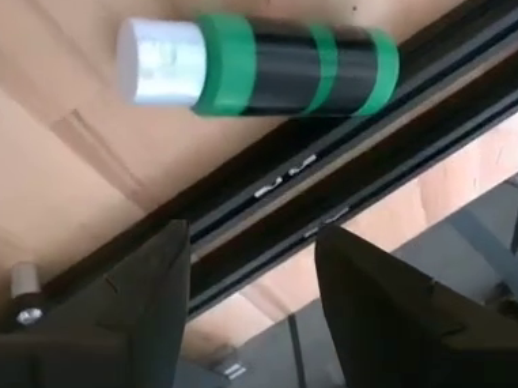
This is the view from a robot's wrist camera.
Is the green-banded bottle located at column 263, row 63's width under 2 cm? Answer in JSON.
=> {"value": false}
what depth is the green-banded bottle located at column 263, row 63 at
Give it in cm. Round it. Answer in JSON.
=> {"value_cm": 14}
